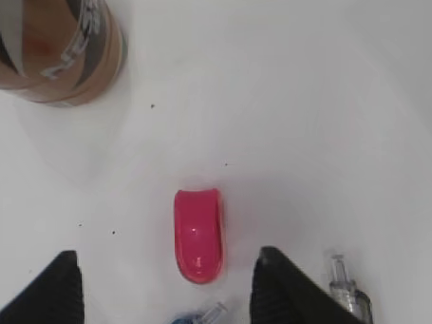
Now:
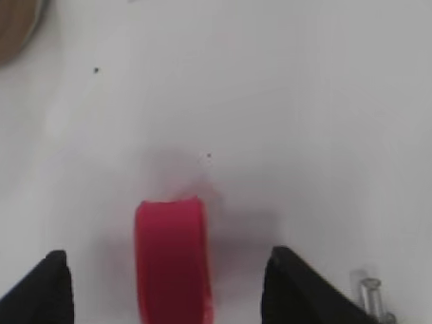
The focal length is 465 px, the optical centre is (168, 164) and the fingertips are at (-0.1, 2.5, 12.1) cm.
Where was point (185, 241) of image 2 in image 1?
[206, 219]
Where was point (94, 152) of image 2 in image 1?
[148, 157]
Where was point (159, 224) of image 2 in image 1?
[189, 206]
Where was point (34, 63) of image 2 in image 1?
[113, 99]
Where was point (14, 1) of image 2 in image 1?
[107, 63]
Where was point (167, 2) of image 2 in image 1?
[200, 61]
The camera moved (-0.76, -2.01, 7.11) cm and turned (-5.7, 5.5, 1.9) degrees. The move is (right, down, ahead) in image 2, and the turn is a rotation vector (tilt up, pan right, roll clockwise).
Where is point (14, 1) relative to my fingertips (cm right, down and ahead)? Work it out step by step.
Match in image 1: (107, 63)
Lens distortion: small
Corrected for the turn = (107, 63) rotated by (5.7, -5.5, -1.9) degrees = (54, 14)
Shift in x = 54 - 14 = 40 px
Pixels from centre = 54 - 168 = -114 px
Depth = (focal length * move right - pixels from centre * move ahead) / shift = (465 * (-0.76) - (-114) * 7.11) / 40 = (-353.4 - (-810.54)) / 40 = 457.14 / 40 = 11.4 cm
Right of the camera = (x - centre x) * depth / focal length = (14 - 168) * 11.4 / 465 = -3.8 cm
Down from the camera = (y - centre y) * depth / focal length = (1 - 164) * 11.4 / 465 = -4.0 cm
From the fingertips = (right, down, depth) - fingertips = (-3.8, -4.0, 11.4) - (-0.1, 2.5, 12.1) = (-3.7, -6.5, -0.7) cm
Between the fingers? no
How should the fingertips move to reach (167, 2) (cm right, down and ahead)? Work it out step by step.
Match in image 1: (200, 61)
Lens distortion: small
Corrected for the turn = (200, 61) rotated by (5.7, -5.5, -1.9) degrees = (151, 11)
Shift in x = 151 - 167 = -16 px
Pixels from centre = 151 - 168 = -17 px
Depth = (focal length * move right - pixels from centre * move ahead) / shift = (465 * (-0.76) - (-17) * 7.11) / (-16) = (-353.4 - (-120.87)) / (-16) = -232.53 / (-16) = 14.5 cm
Right of the camera = (x - centre x) * depth / focal length = (167 - 168) * 14.5 / 465 = 0.0 cm
Down from the camera = (y - centre y) * depth / focal length = (2 - 164) * 14.5 / 465 = -5.1 cm
From the fingertips = (right, down, depth) - fingertips = (0.0, -5.1, 14.5) - (-0.1, 2.5, 12.1) = (0.1, -7.6, 2.4) cm
Between the fingers? no
